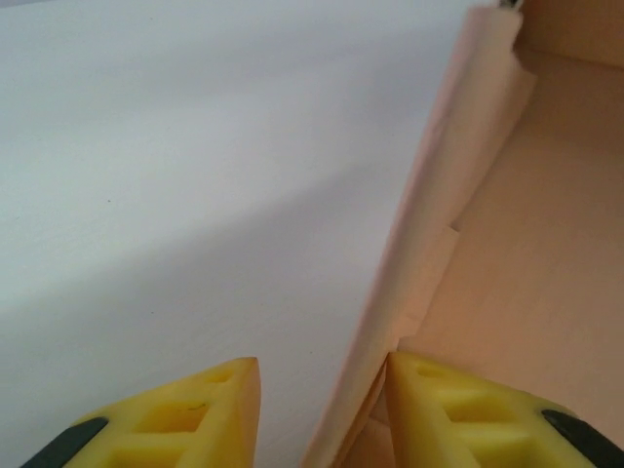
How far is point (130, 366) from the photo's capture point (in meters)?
0.119

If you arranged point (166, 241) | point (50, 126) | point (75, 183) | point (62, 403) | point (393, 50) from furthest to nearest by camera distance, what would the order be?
point (393, 50) → point (50, 126) → point (75, 183) → point (166, 241) → point (62, 403)

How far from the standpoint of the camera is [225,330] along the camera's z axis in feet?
0.422

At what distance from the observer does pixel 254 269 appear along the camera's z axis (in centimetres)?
14.6

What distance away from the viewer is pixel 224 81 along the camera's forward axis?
24.5 centimetres

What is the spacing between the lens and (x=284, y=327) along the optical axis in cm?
13.0

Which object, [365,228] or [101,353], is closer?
[101,353]

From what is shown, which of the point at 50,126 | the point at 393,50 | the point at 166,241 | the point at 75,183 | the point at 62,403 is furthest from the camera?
the point at 393,50

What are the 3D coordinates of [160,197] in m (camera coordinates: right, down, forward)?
(-0.067, -0.016, 0.171)

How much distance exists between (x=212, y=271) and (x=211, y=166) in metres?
0.064

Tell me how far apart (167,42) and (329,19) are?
0.445ft

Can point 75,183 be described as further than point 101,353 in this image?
Yes

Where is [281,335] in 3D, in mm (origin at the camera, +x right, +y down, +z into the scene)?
(-9, 34, 128)

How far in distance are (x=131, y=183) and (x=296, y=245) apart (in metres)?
0.086

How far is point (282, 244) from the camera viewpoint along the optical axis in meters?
0.155

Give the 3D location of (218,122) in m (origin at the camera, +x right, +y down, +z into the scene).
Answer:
(-0.051, -0.062, 0.213)

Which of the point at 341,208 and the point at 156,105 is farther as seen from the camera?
the point at 156,105

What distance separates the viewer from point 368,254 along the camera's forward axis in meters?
0.152

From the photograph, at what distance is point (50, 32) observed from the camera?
0.951ft

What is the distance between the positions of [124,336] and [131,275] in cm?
2.6

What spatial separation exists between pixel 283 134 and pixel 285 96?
41 millimetres

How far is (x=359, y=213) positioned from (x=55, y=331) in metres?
0.122

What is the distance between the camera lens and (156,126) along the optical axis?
209mm
